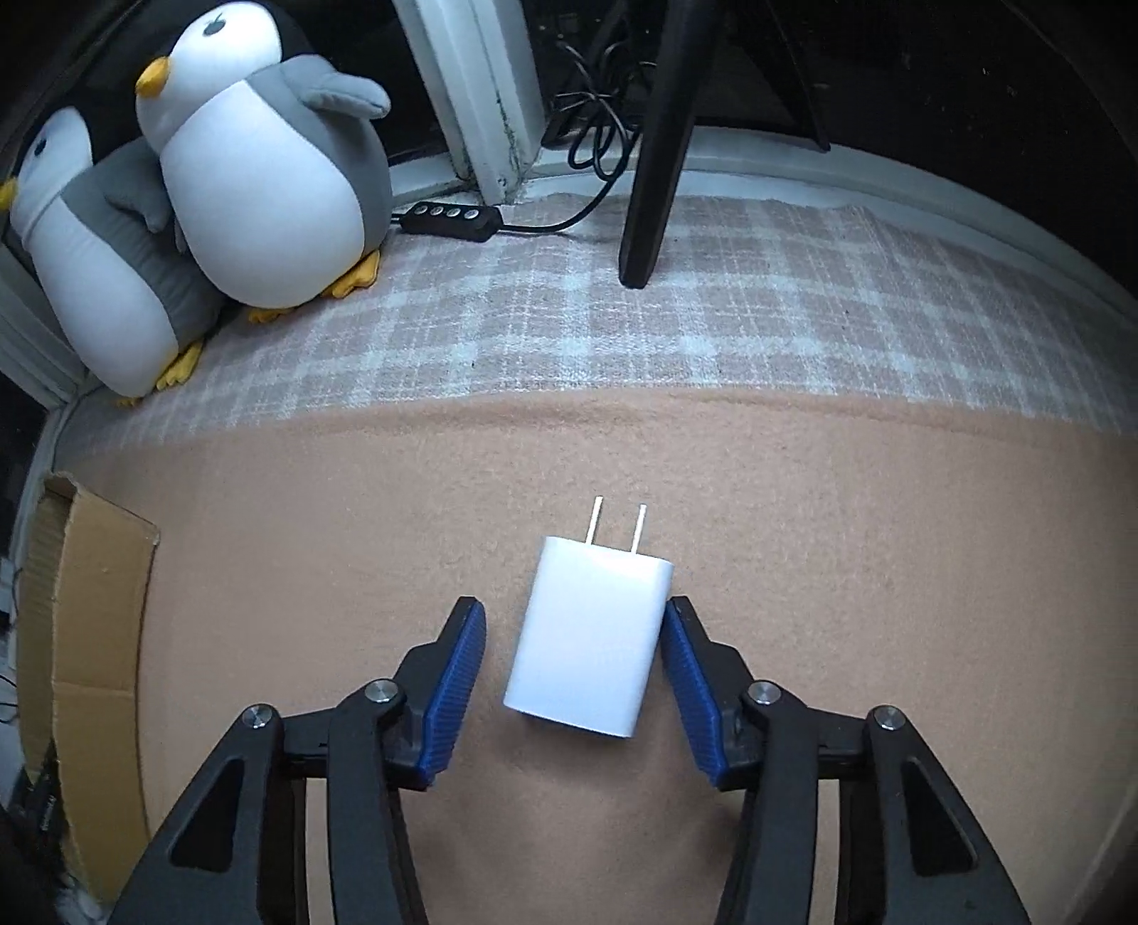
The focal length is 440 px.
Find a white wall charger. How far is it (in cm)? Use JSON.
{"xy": [590, 627], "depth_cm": 10.1}
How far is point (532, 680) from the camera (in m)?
0.099
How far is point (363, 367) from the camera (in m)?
0.184
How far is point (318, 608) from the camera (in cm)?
14.1
